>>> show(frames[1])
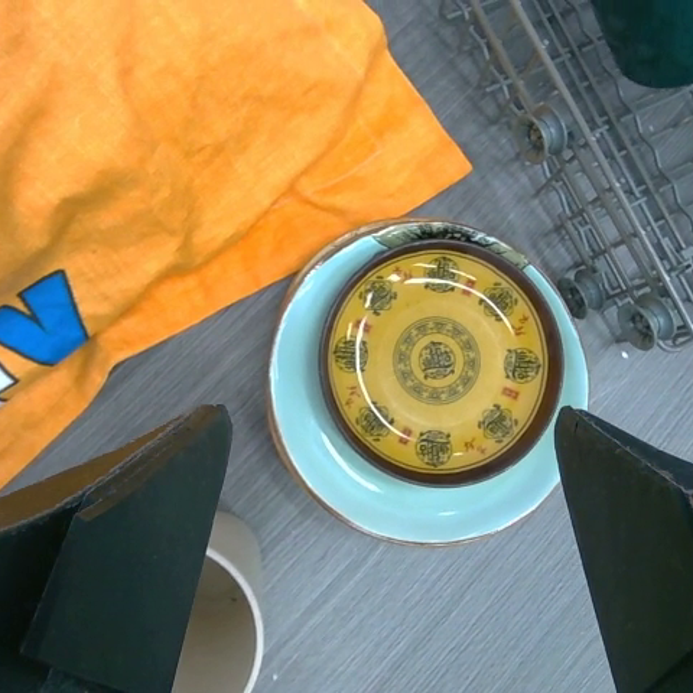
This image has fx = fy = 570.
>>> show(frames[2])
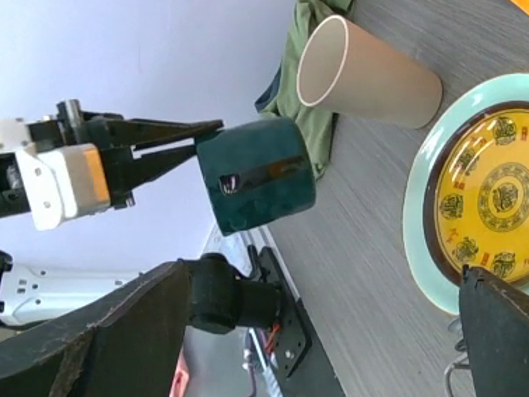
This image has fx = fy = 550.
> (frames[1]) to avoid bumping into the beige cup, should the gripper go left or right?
right
